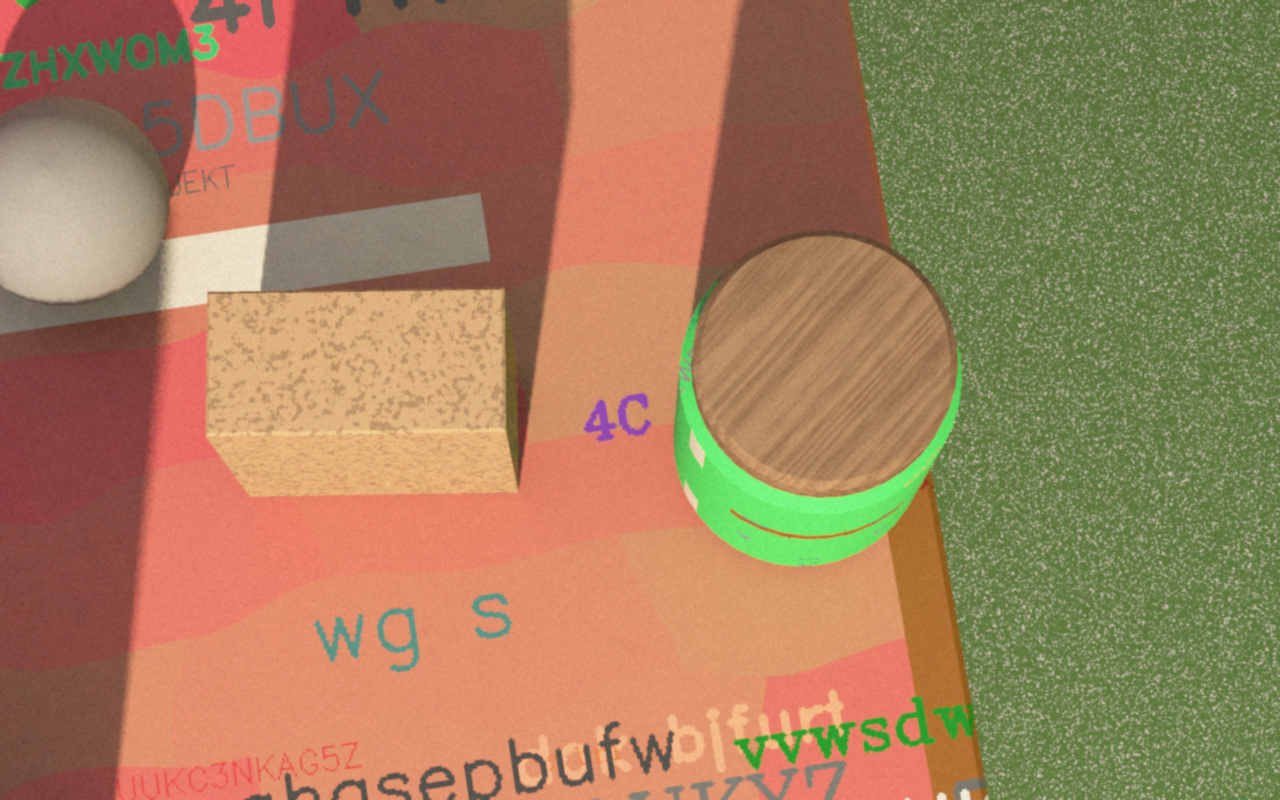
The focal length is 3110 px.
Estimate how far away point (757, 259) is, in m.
0.749
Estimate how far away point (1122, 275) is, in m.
1.656
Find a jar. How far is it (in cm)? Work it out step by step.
Pixel: (813, 396)
Edge pixels: (685, 334), (934, 458)
Size in the image = √((934 - 685)² + (458 - 334)²) = 278 px
Real size ≈ 6.8 cm
Distance from the camera = focal length · real size / size in the image = 3110 · 6.8 / 278 = 76.1 cm
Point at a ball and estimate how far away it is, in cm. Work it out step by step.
Pixel: (76, 201)
Edge pixels: (85, 99), (85, 303)
Size in the image = 303 - 99 = 204 px
Real size ≈ 5.4 cm
Distance from the camera = focal length · real size / size in the image = 3110 · 5.4 / 204 = 82.3 cm
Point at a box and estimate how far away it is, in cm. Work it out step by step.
Pixel: (363, 391)
Edge pixels: (206, 394), (516, 389)
Size in the image = √((516 - 206)² + (394 - 389)²) = 310 px
Real size ≈ 7.9 cm
Distance from the camera = focal length · real size / size in the image = 3110 · 7.9 / 310 = 79.3 cm
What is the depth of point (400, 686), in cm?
84.7
